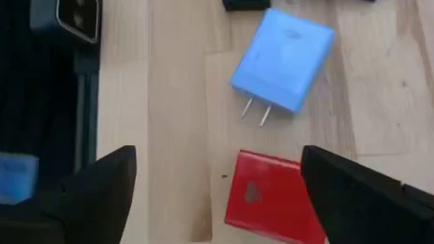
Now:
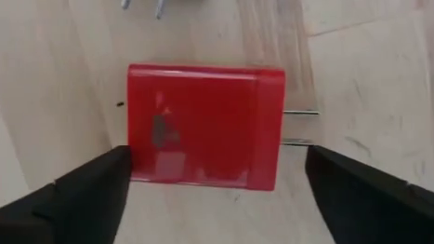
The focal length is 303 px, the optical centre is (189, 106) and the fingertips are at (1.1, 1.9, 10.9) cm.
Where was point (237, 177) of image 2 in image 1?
[296, 237]
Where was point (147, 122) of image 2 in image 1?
[244, 185]
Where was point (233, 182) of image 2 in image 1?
[293, 239]
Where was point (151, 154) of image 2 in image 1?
[242, 206]
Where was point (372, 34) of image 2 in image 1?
[407, 162]
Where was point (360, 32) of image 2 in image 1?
[397, 159]
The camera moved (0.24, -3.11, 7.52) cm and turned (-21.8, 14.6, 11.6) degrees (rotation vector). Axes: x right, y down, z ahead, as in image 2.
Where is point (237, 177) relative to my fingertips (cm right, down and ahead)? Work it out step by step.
Match in image 1: (296, 237)
Lens distortion: small
Corrected for the turn = (296, 237) rotated by (21.8, -14.6, -11.6) degrees = (220, 98)
Disparity in y = 98 - 177 = -79 px
Pixels from centre = 98 - 106 = -8 px
Depth = (focal length × move down - pixels from centre × move ahead) / disparity = (303 × (-3.11) - (-8) × 7.52) / (-79) = (-942.33 - (-60.16)) / (-79) = -882.17 / (-79) = 11.2 cm
Right of the camera = (x - centre x) × depth / focal length = (237 - 189) × 11.2 / 303 = 1.8 cm
Down from the camera = (y - centre y) × depth / focal length = (177 - 106) × 11.2 / 303 = 2.6 cm
From the fingertips = (right, down, depth) - fingertips = (1.8, 2.6, 11.2) - (1.1, 1.9, 10.9) = (0.7, 0.7, 0.3) cm
Between the fingers? yes
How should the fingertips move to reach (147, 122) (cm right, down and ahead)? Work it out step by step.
Match in image 1: (244, 185)
Lens distortion: small
Corrected for the turn = (244, 185) rotated by (21.8, -14.6, -11.6) degrees = (168, 63)
Disparity in y = 63 - 122 = -59 px
Pixels from centre = 63 - 106 = -43 px
Depth = (focal length × move down - pixels from centre × move ahead) / disparity = (303 × (-3.11) - (-43) × 7.52) / (-59) = (-942.33 - (-323.36)) / (-59) = -618.97 / (-59) = 10.5 cm
Right of the camera = (x - centre x) × depth / focal length = (147 - 189) × 10.5 / 303 = -1.5 cm
Down from the camera = (y - centre y) × depth / focal length = (122 - 106) × 10.5 / 303 = 0.6 cm
From the fingertips = (right, down, depth) - fingertips = (-1.5, 0.6, 10.5) - (1.1, 1.9, 10.9) = (-2.6, -1.3, -0.4) cm
Between the fingers? maybe
